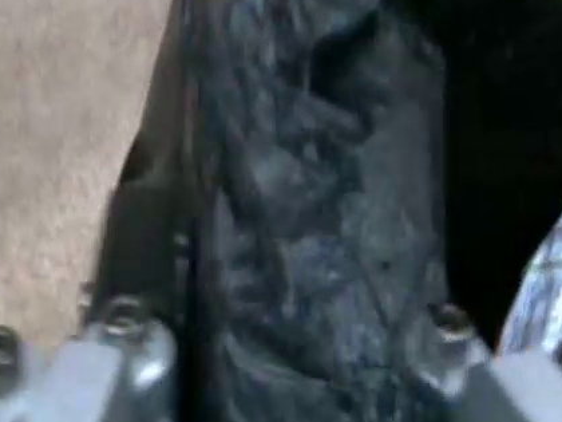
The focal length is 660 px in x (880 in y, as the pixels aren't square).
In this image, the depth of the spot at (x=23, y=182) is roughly 33.8 centimeters.
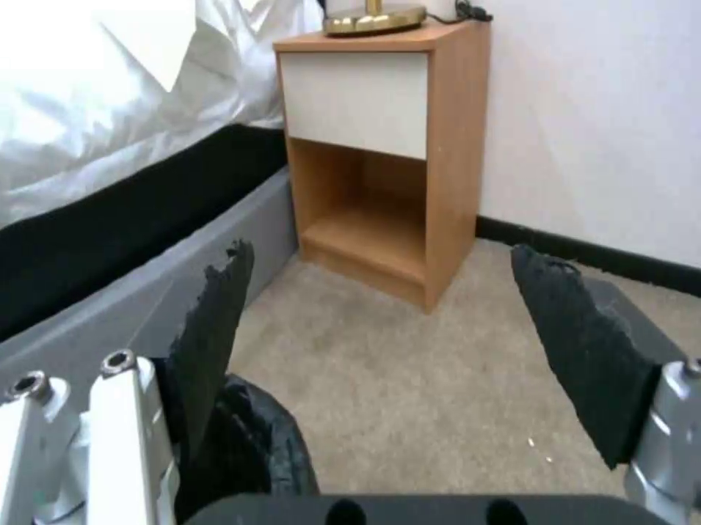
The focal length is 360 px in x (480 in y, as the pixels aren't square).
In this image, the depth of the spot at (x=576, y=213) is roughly 86.4 centimeters.
